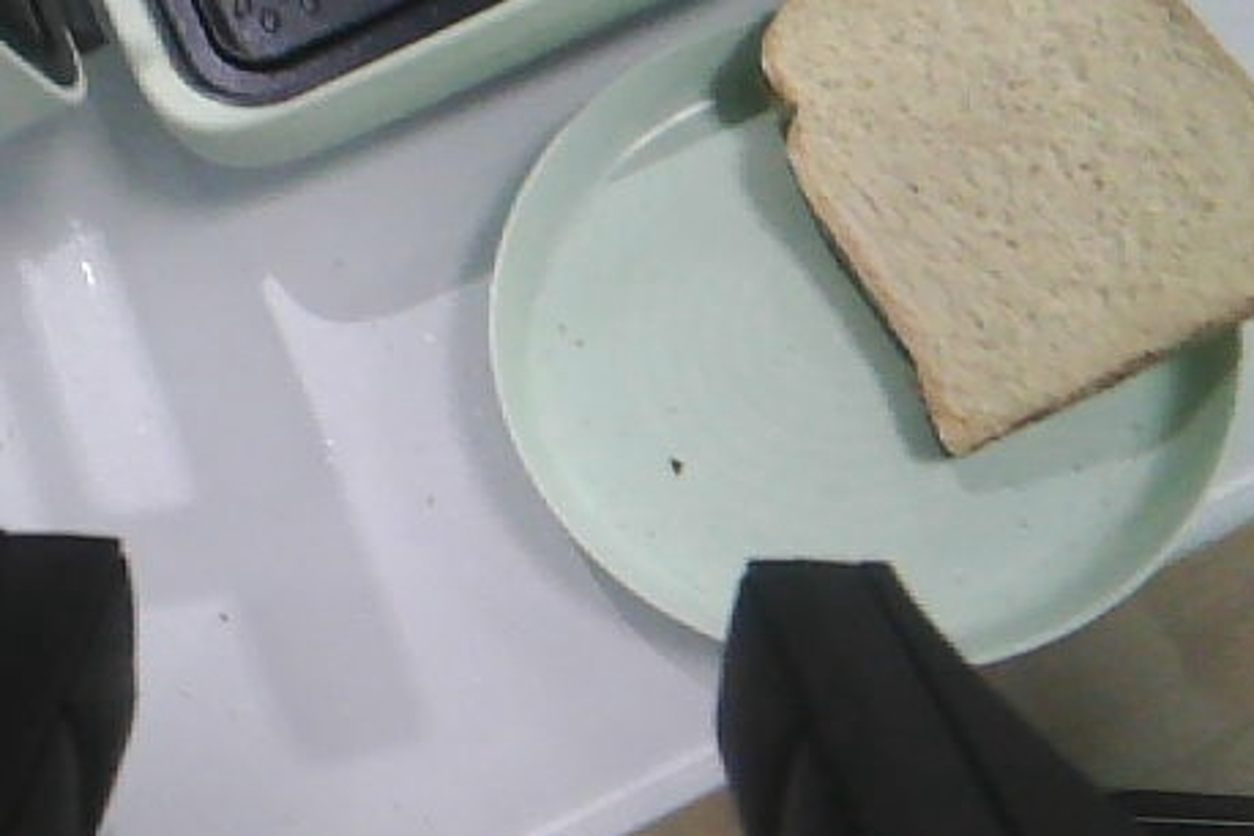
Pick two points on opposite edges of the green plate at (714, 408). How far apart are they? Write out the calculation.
Physical size: about 17.8 cm
Opposite edges: (519, 195), (1128, 587)
Size in pixels = sqrt((1128 - 519)^2 + (587 - 195)^2) = 724 px
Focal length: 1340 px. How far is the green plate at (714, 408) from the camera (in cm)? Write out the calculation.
Distance = focal length * physical size / size in pixels = 1340 * 17.8 / 724 = 32.9 cm
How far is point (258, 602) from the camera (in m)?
0.359
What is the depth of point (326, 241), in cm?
39.5
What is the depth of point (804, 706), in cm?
9.2
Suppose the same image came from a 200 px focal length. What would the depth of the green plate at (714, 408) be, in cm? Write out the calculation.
Distance = focal length * physical size / size in pixels = 200 * 17.8 / 724 = 4.9 cm
